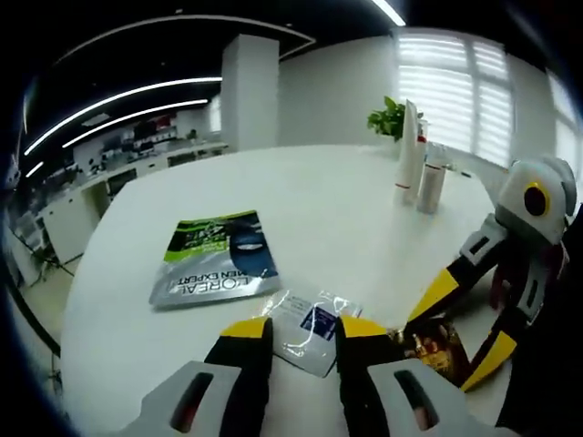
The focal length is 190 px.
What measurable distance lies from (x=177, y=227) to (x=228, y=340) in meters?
0.214

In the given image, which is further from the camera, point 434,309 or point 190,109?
point 190,109

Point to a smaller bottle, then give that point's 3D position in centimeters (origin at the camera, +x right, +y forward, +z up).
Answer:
(431, 186), at (21.7, 26.1, 7.4)

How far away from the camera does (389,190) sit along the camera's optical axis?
1.257 feet

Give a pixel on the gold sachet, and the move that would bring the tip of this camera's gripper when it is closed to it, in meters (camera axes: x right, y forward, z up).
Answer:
[424, 341], offset (0.088, -0.027, -0.027)

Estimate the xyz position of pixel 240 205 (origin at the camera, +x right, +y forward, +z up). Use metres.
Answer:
(-0.097, 0.300, 0.041)

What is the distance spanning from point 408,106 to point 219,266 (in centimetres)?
34.4

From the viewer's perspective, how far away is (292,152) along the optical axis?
2.908 feet

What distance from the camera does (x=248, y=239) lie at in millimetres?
208

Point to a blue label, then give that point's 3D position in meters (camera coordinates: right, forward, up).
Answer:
(311, 326), at (0.007, 0.119, -0.064)

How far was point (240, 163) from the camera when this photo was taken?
651 millimetres

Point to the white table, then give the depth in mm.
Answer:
(346, 209), 284 mm

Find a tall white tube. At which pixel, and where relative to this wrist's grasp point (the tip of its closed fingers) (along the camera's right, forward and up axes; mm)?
(407, 150), offset (182, 143, 184)

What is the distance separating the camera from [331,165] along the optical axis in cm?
60.2

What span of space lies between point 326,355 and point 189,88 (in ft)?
19.056

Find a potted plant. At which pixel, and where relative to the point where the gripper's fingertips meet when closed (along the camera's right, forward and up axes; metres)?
[390,116], offset (0.512, 0.748, 0.696)

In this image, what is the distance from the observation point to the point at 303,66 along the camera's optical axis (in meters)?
2.597

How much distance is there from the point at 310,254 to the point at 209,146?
8.594 feet

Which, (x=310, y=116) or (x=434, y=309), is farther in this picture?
(x=310, y=116)

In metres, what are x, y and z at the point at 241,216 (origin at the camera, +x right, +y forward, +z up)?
(-0.082, 0.262, 0.020)

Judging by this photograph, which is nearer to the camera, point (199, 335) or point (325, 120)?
point (199, 335)

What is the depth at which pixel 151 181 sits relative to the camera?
526 mm

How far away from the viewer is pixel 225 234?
21.7cm
